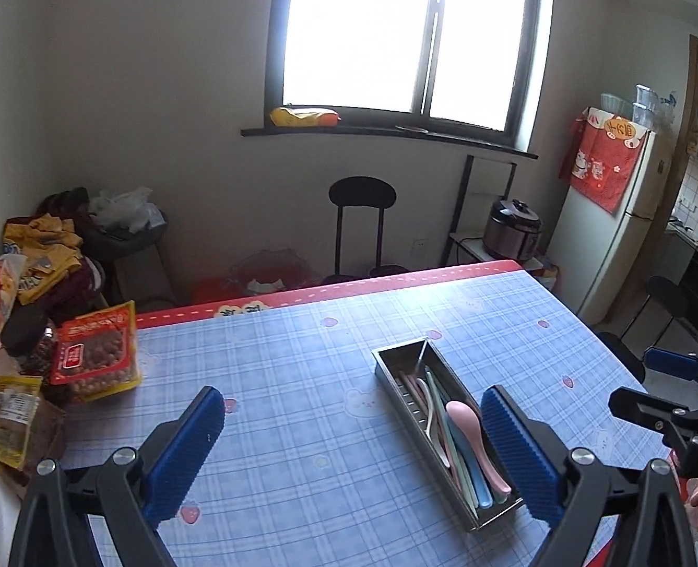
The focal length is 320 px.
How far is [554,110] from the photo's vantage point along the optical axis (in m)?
1.429

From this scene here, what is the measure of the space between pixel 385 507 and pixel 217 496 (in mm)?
189

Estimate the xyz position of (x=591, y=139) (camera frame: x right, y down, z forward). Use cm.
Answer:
(142.7, -88.7, 137.8)

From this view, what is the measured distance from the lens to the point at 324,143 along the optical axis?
3.809 feet

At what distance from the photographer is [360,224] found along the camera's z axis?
1394 mm

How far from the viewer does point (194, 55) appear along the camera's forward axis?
0.799 m

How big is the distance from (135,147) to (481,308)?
3.849 feet

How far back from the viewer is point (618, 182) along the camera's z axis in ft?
4.160

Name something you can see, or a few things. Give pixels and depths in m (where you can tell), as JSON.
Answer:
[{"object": "jar", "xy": [33, 335]}, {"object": "fridge", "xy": [615, 217], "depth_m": 1.339}]

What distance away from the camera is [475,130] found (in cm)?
150.5

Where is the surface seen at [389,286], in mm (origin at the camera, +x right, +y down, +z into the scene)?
(82, 5, 649)

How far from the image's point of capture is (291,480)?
315 millimetres

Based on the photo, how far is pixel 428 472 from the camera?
333 mm

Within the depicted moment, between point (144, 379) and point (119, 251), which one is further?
point (119, 251)

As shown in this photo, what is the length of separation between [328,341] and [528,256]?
127.9 centimetres

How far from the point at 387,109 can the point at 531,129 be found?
89.0 cm

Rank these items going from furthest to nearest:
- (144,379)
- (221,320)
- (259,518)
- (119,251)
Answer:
1. (119,251)
2. (221,320)
3. (144,379)
4. (259,518)

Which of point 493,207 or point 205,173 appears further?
point 493,207
